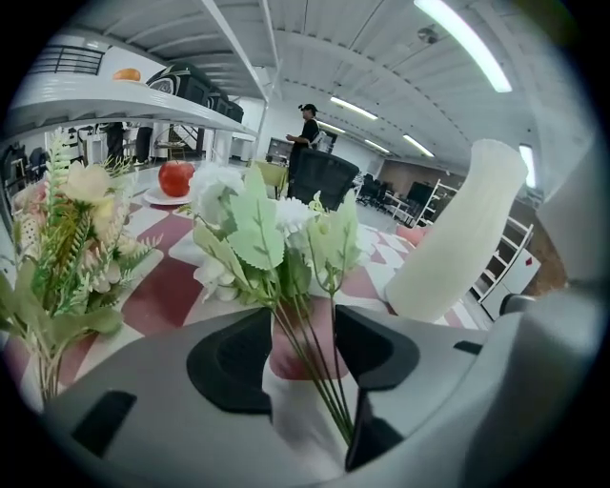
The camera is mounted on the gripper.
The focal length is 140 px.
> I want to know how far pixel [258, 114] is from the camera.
about 350 cm
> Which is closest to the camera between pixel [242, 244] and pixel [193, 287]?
pixel [242, 244]
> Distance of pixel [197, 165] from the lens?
about 111 cm
